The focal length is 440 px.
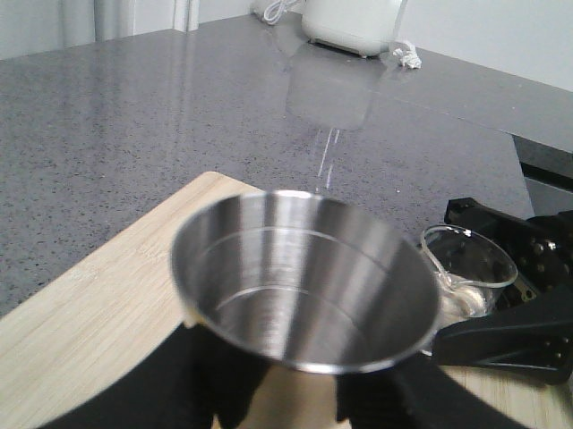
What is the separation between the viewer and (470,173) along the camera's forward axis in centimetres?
54.0

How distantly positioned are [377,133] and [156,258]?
402 millimetres

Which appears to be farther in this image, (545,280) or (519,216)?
(519,216)

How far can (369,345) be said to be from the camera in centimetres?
10.1

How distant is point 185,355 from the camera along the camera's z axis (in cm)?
8.2

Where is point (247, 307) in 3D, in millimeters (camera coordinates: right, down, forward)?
(-9, 25, 101)

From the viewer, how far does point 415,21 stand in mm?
1205

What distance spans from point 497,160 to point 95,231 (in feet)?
1.696

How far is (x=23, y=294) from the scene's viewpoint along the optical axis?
24.3 centimetres

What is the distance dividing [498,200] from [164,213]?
1.208 feet

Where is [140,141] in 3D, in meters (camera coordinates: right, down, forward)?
(-0.141, -0.053, 0.425)

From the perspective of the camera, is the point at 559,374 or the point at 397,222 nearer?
the point at 559,374

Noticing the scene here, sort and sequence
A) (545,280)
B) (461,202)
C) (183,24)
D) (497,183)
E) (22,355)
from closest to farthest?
(22,355) → (545,280) → (461,202) → (497,183) → (183,24)

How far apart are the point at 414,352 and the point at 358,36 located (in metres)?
0.943

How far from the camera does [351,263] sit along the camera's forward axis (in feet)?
0.329

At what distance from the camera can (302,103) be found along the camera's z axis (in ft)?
2.066

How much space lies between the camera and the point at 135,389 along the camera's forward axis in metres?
0.070
